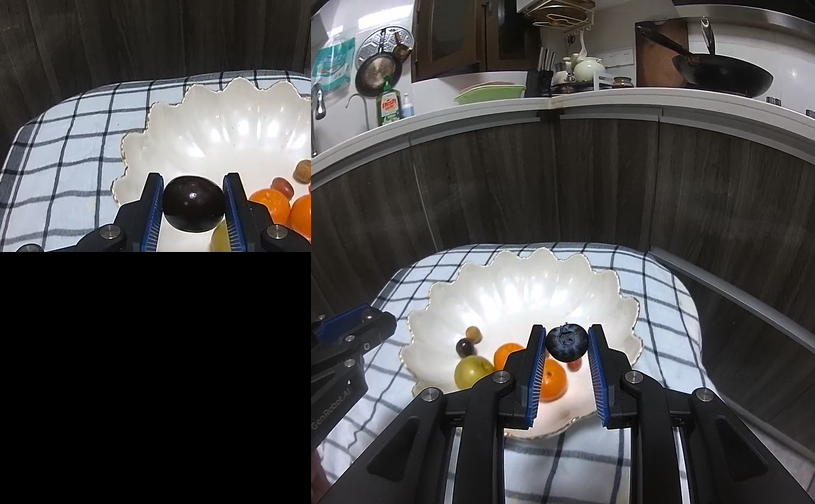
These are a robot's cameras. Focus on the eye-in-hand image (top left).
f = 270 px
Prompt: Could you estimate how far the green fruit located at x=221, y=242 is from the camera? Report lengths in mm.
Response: 207 millimetres.

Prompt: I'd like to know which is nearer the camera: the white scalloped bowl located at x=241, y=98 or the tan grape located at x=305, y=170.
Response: The tan grape.

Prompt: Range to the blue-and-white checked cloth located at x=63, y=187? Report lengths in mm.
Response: 325 millimetres.

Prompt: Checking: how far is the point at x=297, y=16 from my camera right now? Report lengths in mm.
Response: 512 millimetres.

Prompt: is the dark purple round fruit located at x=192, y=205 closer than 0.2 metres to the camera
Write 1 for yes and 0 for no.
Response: 1

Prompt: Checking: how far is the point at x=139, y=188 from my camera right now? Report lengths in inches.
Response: 10.3 inches.

